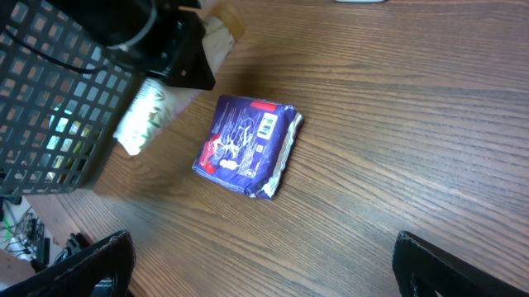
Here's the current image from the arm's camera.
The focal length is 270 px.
[request] Could you tell me the width of the purple packet? Roughly is fine.
[reply] 5 in
